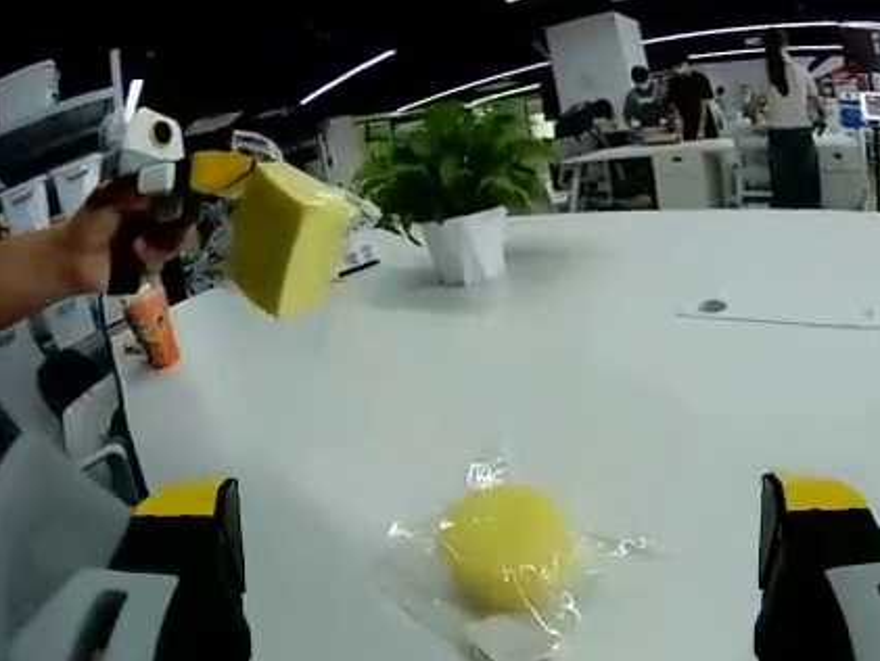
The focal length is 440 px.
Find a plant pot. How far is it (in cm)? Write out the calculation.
Pixel: (467, 245)
Endpoints: (434, 257), (503, 241)
Size in pixels = sqrt((503 - 434)**2 + (257 - 241)**2) = 71 px
Actual size ~ 13.0 cm
Depth = focal length * actual size / size in pixels = 440 * 13.0 / 71 = 80.6 cm
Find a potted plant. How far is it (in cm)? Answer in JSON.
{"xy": [452, 176], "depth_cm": 68.8}
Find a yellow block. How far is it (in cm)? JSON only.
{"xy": [291, 218], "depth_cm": 24.0}
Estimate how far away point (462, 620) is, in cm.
20.7
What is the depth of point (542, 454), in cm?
34.4
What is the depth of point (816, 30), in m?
4.24
